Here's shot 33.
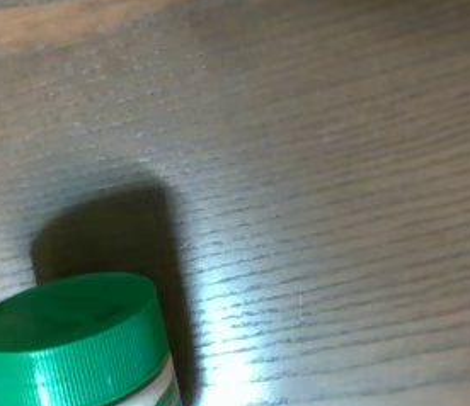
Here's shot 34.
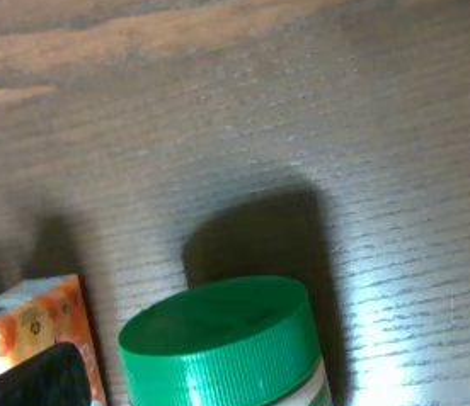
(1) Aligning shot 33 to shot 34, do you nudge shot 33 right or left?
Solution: Right.
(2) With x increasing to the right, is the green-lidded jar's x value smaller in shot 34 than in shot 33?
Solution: No.
